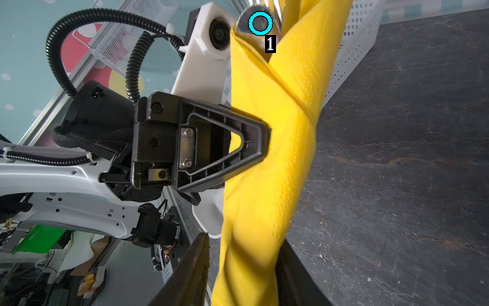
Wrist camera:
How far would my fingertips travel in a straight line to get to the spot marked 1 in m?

0.108 m

